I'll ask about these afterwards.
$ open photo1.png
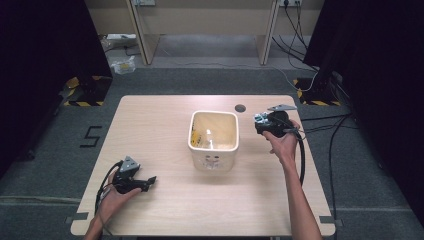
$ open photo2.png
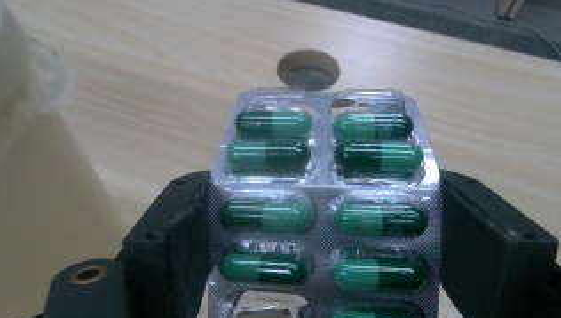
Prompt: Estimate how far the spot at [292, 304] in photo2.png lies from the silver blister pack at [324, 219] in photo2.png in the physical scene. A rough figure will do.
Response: 21 mm

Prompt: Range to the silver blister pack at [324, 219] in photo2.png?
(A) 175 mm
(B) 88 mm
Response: B

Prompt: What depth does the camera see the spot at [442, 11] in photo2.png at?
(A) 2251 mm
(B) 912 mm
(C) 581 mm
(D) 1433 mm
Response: D

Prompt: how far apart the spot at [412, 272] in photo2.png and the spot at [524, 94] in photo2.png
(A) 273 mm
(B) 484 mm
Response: A

